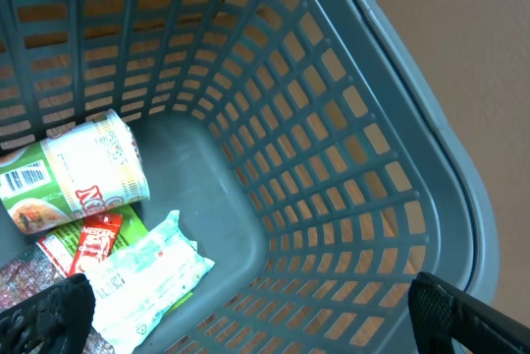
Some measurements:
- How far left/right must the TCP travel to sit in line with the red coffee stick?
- Around 5.8 inches to the left.
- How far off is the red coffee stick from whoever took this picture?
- About 12.3 inches.
